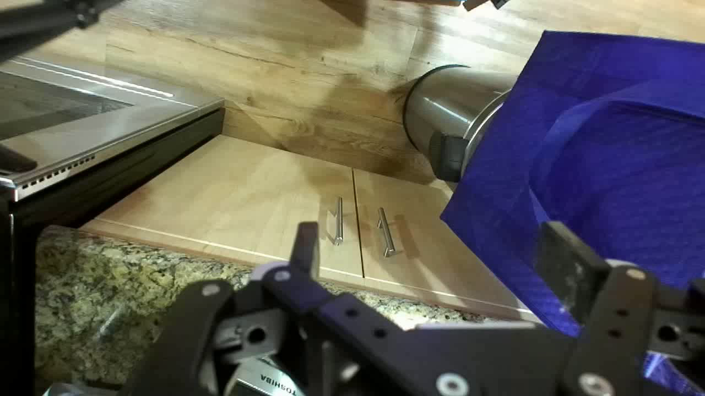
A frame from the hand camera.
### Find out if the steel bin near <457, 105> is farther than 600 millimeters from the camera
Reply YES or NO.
YES

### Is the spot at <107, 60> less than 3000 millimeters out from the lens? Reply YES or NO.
YES

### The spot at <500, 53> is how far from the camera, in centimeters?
It's roughly 123.1 centimeters from the lens.

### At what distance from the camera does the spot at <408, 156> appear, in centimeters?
About 133.0 centimeters.

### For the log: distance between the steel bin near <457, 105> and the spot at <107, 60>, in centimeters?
Somewhere around 103.0 centimeters.

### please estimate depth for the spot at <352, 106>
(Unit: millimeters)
Its depth is about 1268 millimeters.

